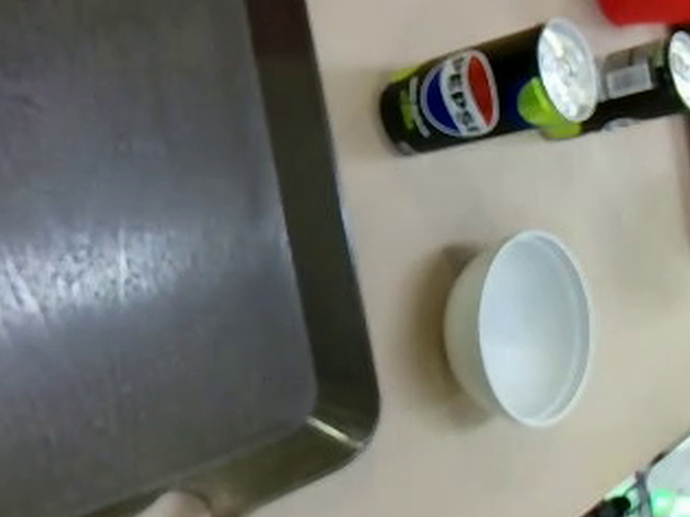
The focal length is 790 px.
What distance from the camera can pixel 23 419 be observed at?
0.306 m

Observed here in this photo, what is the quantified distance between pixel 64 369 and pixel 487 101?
239 millimetres

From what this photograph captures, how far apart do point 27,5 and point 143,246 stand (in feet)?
0.398

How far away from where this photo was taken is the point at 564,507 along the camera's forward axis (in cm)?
56.7

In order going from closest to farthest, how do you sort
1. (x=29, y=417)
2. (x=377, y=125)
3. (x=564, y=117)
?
(x=29, y=417) < (x=564, y=117) < (x=377, y=125)

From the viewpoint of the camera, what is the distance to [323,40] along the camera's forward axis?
1.411 feet

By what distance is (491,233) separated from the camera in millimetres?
526

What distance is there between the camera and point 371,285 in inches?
17.80

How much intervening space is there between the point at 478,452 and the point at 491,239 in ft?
0.466

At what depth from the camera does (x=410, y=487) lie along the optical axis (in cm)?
47.5

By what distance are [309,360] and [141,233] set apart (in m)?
0.116

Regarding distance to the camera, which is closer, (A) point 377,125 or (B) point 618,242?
(A) point 377,125

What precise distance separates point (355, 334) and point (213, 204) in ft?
0.317

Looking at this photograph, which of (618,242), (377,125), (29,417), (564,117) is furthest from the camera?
(618,242)

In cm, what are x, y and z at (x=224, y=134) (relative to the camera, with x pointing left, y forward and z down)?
(6.0, 38.9, -6.2)

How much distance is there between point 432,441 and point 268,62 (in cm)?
24.9

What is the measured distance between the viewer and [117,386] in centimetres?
33.9

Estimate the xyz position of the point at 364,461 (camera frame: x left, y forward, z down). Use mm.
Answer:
(-11, 445, 116)

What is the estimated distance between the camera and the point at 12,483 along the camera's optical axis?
0.299 metres

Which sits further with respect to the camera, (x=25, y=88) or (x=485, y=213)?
(x=485, y=213)

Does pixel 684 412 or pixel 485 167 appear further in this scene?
pixel 684 412

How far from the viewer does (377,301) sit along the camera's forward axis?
454 mm

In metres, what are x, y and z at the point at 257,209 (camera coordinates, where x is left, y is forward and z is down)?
(0.044, 0.399, -0.025)
